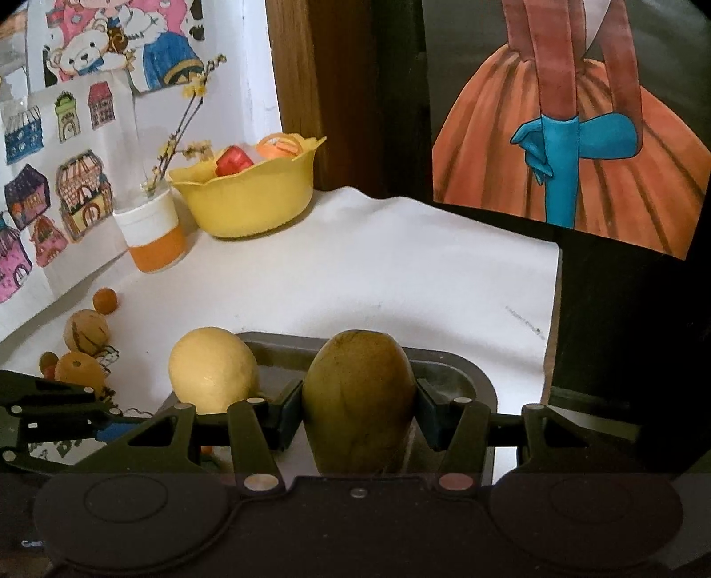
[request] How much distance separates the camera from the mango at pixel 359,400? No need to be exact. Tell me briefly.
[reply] The depth is 11 cm.
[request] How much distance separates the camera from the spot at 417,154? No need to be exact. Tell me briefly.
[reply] The depth is 63 cm.
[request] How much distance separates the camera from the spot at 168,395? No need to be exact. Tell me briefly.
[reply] The depth is 21 cm.
